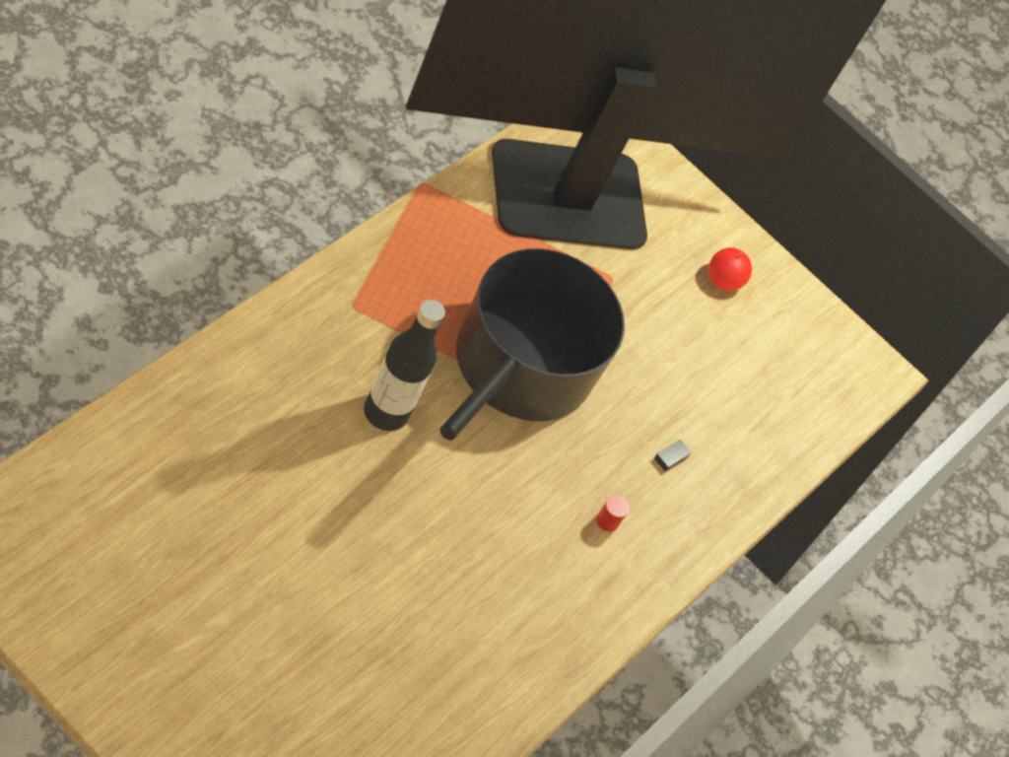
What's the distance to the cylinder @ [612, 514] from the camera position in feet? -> about 8.7 feet
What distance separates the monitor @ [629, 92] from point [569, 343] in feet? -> about 1.1 feet
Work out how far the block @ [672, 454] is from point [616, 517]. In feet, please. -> about 0.5 feet
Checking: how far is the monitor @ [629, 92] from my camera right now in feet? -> about 9.0 feet
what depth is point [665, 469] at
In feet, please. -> about 9.0 feet
